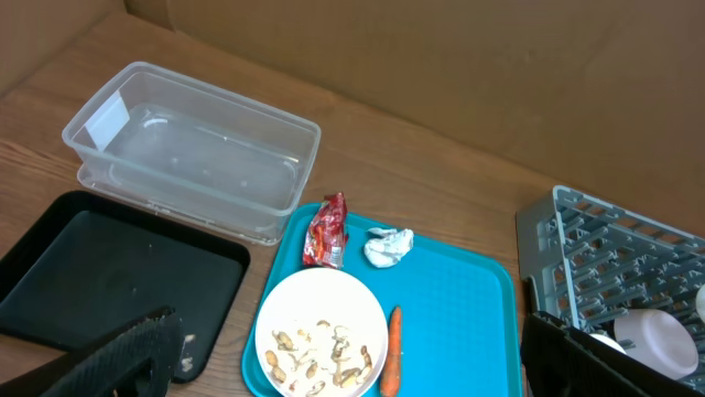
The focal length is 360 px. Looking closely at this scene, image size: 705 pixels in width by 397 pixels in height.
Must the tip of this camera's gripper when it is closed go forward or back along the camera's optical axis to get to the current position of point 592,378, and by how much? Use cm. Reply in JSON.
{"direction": "back", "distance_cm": 2.6}

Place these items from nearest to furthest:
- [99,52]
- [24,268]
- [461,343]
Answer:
[24,268]
[461,343]
[99,52]

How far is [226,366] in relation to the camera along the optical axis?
1.497 ft

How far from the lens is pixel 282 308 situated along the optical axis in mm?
504

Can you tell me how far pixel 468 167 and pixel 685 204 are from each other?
0.524 meters

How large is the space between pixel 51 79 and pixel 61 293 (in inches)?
15.41

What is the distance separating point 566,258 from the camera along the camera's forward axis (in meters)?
0.587

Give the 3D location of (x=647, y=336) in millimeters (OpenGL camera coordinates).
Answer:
(460, -215, -556)

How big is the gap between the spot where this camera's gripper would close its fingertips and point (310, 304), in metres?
0.444

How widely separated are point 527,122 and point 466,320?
17.08 inches

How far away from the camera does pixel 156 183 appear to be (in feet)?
1.595

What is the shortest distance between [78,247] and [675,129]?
1.037 meters

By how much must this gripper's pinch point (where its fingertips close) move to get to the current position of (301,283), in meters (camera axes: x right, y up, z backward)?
(-0.076, -0.089, -0.427)

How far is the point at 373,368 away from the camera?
1.616ft

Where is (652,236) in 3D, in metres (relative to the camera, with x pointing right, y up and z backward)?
(0.624, -0.077, -0.740)

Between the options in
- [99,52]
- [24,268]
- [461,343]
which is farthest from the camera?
[99,52]

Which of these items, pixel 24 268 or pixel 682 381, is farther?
pixel 682 381

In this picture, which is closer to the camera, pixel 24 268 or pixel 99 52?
pixel 24 268

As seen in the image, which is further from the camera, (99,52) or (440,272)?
(99,52)

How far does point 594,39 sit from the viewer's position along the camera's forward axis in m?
0.594

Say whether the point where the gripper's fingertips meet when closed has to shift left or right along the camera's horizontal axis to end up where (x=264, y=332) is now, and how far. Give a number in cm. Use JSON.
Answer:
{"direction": "left", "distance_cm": 11.9}

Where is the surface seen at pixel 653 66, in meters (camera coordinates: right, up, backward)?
(0.514, 0.228, -0.607)

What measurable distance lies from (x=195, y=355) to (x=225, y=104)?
14.83 inches

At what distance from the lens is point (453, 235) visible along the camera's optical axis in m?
0.678

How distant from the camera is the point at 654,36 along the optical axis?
0.573 metres

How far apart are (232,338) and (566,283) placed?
51.2 centimetres

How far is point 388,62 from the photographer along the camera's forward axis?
71.4cm
